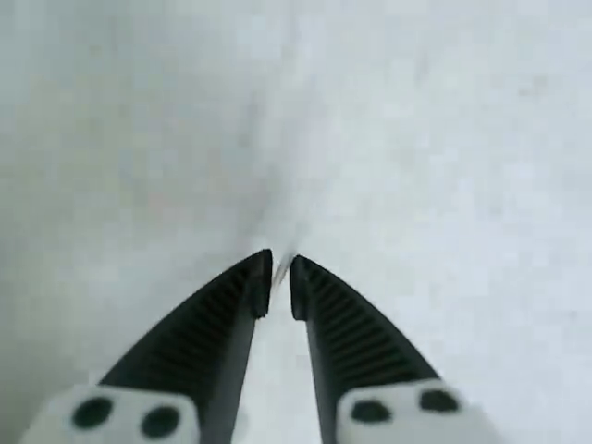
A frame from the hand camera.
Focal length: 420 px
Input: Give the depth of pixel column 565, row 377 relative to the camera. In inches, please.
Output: 6.3 inches from the camera.
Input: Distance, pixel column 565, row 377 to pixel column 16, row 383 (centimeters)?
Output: Around 20.5 centimeters.
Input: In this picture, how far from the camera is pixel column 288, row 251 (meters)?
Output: Depth: 0.145 meters.
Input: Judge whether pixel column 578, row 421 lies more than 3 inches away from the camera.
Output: Yep.
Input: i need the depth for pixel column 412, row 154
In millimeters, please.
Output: The depth is 137 millimeters.
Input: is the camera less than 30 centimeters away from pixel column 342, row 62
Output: Yep.
